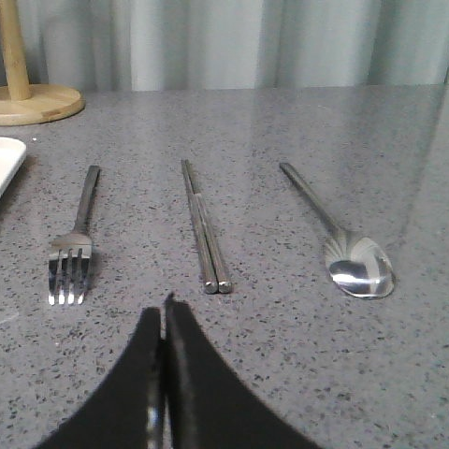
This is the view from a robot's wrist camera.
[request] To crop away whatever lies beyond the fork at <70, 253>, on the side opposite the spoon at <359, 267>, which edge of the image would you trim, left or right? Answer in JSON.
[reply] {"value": "left"}
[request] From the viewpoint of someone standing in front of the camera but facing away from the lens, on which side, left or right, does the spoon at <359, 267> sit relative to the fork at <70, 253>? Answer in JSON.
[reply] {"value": "right"}
